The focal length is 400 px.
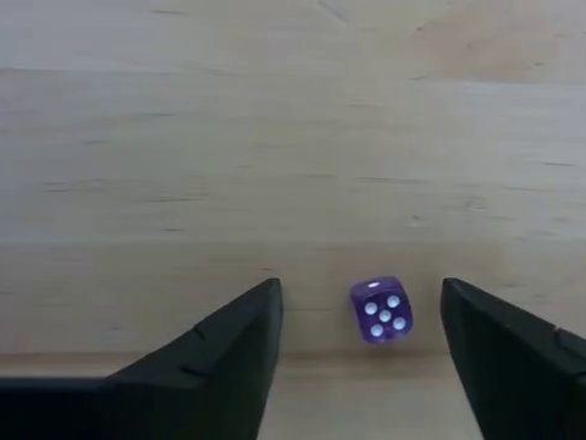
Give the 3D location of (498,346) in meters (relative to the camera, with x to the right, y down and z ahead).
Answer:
(0.041, 0.025, 0.074)

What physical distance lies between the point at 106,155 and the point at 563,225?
13.0 cm

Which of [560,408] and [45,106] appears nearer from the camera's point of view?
[560,408]

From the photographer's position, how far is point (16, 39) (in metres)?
0.107

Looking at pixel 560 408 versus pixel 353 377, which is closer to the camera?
pixel 560 408

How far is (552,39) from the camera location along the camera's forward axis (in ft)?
0.339

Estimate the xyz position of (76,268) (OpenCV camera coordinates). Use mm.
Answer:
(-59, 13, 113)

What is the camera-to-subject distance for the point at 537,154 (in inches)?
4.19

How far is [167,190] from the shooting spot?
11.0 centimetres

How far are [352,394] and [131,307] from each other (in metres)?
0.068

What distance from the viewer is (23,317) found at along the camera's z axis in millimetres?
114

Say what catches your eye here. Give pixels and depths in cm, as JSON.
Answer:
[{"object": "small purple die", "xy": [381, 311], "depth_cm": 10.3}]

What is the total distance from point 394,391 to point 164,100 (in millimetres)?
104

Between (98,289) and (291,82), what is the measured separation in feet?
0.253

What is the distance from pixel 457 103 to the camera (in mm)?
106

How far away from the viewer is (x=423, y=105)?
0.106 meters

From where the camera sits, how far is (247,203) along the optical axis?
0.110 metres
